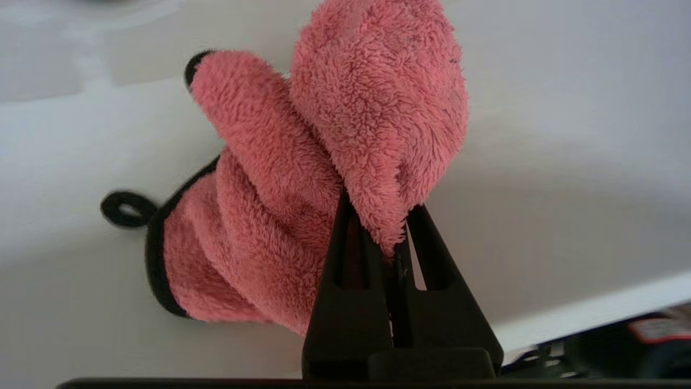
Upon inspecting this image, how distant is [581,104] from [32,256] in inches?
14.04

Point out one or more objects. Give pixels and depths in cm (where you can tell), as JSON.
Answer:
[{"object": "beige sink basin", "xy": [540, 134], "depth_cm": 21.3}, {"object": "coral-pink towel", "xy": [324, 162]}]

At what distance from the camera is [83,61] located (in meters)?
0.211

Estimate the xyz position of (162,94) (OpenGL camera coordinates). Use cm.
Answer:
(-11.7, 6.6, -22.0)

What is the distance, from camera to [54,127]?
0.704ft

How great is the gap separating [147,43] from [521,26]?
0.750 ft

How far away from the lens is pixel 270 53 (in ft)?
0.723

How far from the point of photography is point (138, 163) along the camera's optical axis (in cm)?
22.5

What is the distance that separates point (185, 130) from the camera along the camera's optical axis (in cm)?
22.5

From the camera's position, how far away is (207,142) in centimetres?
22.7

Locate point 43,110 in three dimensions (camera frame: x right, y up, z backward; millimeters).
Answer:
(-186, 55, -212)

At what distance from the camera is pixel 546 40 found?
0.205 m

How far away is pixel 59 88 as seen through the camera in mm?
212

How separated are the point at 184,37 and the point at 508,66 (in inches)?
7.93

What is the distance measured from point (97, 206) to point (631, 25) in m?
0.331
